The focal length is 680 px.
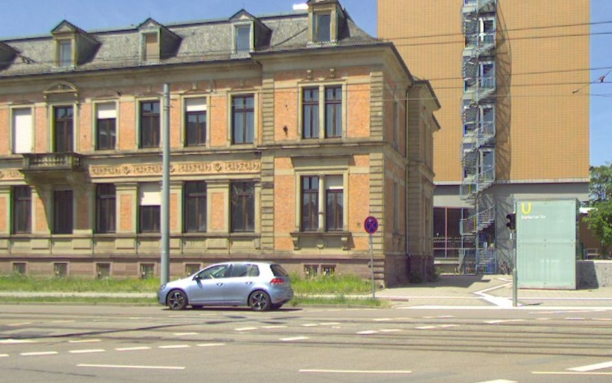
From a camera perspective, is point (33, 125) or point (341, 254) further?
point (33, 125)

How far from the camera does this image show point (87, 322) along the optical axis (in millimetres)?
16456

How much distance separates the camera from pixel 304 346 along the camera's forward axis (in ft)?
38.0

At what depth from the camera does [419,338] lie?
12.5 m

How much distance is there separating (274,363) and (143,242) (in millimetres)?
27676

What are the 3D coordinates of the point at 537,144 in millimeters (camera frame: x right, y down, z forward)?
(19190, -3714, 55991)

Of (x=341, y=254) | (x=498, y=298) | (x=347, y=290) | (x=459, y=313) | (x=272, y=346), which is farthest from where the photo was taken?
(x=341, y=254)

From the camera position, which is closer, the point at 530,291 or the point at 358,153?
the point at 530,291

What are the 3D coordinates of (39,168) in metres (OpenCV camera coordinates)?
(-13.86, -1.11, 36.48)

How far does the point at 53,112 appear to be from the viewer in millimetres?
38253

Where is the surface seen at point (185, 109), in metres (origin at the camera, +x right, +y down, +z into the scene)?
(-6.16, -4.01, 35.72)

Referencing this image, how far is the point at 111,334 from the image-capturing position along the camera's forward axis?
13.6 metres

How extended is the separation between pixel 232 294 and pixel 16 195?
78.0 feet

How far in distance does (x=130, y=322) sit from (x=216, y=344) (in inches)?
198

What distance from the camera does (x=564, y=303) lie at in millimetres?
22904

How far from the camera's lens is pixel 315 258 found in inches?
1253

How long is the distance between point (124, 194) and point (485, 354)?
28.7 meters

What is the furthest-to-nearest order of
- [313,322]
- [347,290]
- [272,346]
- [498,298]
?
[347,290]
[498,298]
[313,322]
[272,346]

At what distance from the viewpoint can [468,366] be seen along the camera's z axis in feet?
29.1

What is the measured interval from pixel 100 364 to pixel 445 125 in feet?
170

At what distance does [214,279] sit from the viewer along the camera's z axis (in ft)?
65.9

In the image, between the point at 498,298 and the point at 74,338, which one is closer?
the point at 74,338

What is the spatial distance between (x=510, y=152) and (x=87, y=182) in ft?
114
